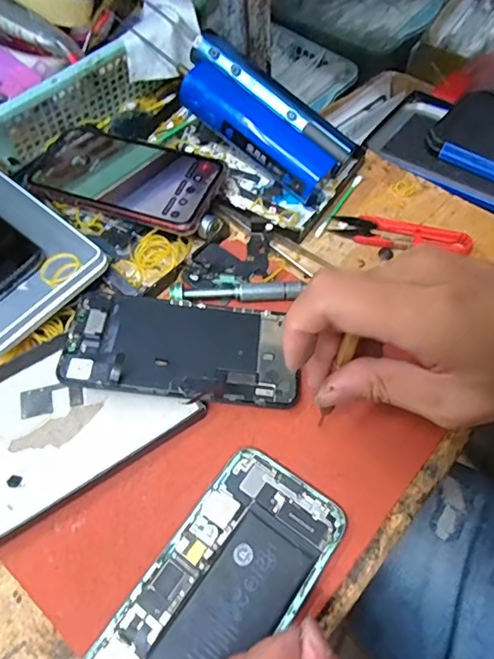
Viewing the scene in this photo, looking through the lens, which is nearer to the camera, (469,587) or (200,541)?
(200,541)

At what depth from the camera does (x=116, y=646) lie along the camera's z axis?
0.831 ft

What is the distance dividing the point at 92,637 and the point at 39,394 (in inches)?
5.61

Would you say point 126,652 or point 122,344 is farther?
point 122,344

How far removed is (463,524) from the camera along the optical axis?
43.1 cm

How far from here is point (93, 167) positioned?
15.72 inches

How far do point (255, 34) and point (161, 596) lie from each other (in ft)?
1.31

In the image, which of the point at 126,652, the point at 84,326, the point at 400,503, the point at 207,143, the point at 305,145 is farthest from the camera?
the point at 207,143

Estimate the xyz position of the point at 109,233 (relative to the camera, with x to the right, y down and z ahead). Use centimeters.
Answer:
(-10.5, -7.4, 38.7)

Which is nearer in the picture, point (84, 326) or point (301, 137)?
point (84, 326)

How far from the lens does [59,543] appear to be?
0.934 ft

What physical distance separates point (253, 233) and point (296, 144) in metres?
0.07

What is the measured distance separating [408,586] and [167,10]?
0.52m

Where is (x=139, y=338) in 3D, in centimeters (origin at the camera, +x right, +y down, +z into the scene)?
(-6.8, 0.6, 32.3)

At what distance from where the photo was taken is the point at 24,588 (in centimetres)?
27.6

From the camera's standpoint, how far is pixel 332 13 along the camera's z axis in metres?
0.67

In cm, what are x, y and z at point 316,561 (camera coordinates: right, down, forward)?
(3.7, 12.3, 26.9)

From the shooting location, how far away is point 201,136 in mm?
440

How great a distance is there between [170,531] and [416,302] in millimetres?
187

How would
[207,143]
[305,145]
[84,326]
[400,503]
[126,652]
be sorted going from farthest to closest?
1. [207,143]
2. [305,145]
3. [84,326]
4. [400,503]
5. [126,652]

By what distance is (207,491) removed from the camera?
0.949ft

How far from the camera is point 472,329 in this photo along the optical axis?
195mm

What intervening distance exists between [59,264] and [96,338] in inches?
3.09
